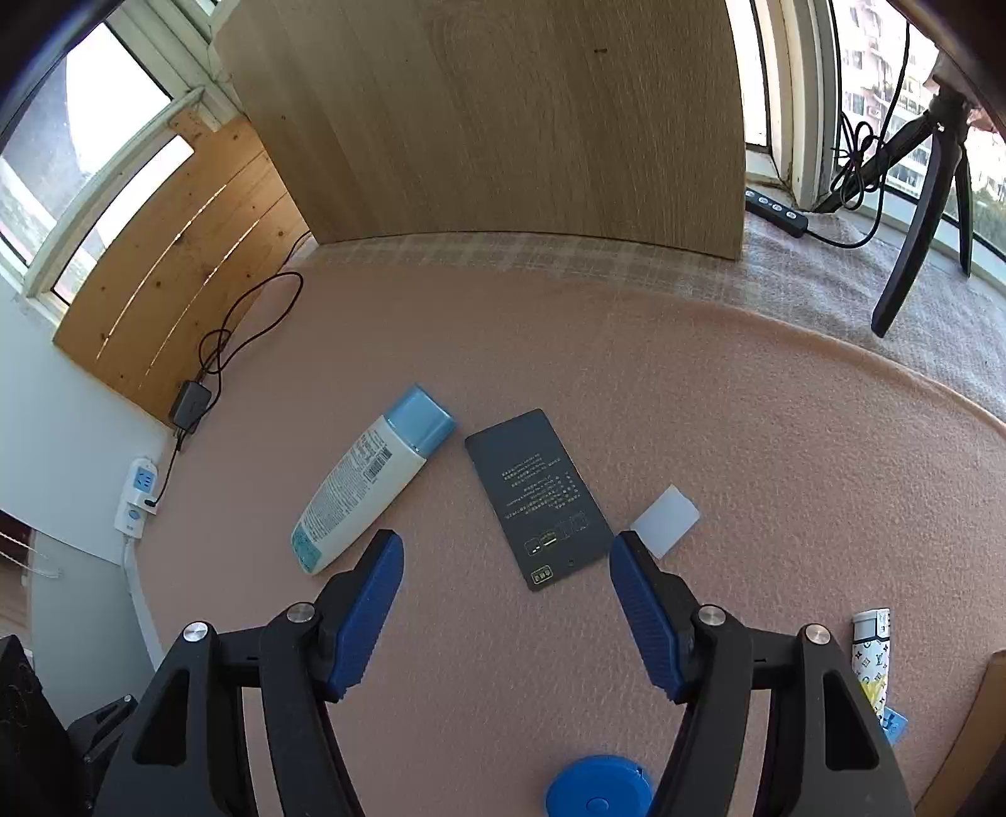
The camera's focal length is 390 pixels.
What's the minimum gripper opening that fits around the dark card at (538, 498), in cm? 4.9
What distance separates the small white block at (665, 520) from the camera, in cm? 16.3
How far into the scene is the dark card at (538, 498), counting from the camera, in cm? 20.3
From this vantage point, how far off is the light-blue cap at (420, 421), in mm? 222
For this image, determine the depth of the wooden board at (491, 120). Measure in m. 0.223
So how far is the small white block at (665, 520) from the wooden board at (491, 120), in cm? 29.7
